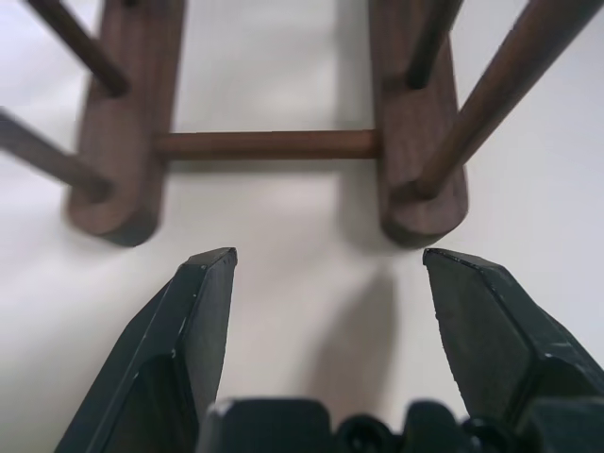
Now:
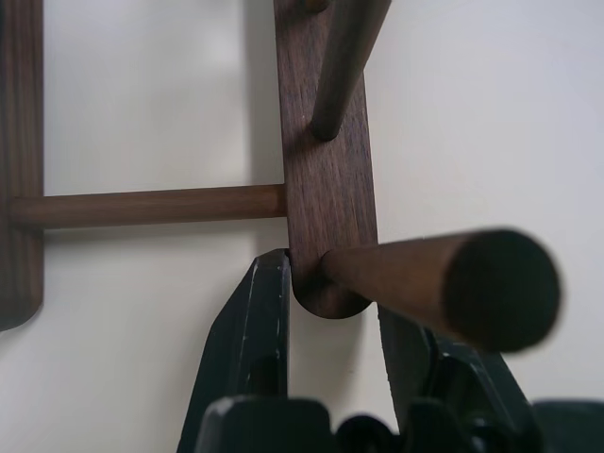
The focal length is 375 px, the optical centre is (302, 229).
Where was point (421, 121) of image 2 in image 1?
hidden
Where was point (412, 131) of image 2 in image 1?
hidden
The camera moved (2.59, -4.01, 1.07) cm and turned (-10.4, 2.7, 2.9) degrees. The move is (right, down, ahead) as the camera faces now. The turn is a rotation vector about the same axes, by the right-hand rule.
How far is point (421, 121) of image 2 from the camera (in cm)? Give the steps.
Match in image 1: hidden, so can't triangulate
Depth ≈ 12.1 cm
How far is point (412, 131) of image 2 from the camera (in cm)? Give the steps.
Match in image 1: hidden, so can't triangulate
Depth ≈ 12.1 cm
